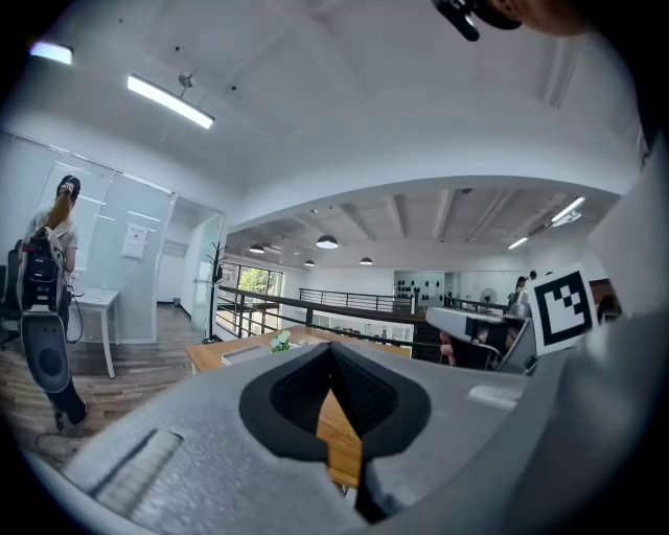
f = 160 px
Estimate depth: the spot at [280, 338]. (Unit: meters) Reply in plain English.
The spot at [280, 338] sits about 0.62 meters away.
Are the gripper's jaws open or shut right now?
Partly open
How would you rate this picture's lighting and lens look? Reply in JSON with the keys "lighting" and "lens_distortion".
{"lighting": "bright indoor light", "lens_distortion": "strong fisheye"}
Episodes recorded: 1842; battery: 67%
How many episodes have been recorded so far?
So far, 1842 episodes have been recorded.
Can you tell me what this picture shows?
A fisheye view over a grey gripper with black fingers shows a bright, white-walled indoor space with a wooden table, dark railings, glass partitions and a person standing on the left.
